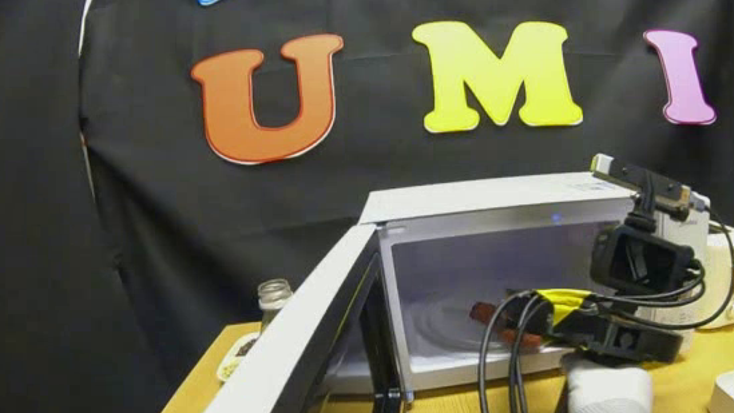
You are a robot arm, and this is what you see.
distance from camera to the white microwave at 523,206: 40 cm
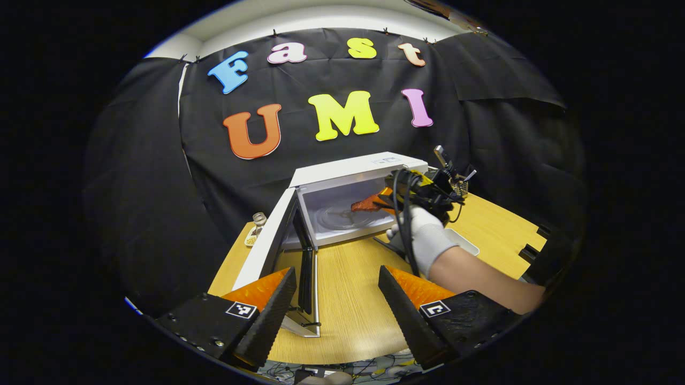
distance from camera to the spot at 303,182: 43 cm
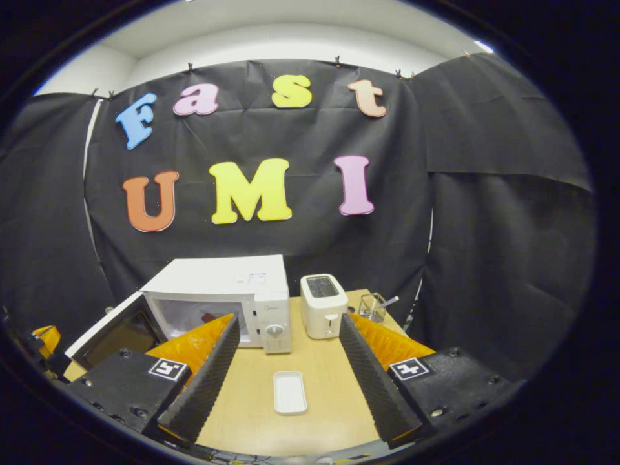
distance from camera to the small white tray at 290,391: 37 cm
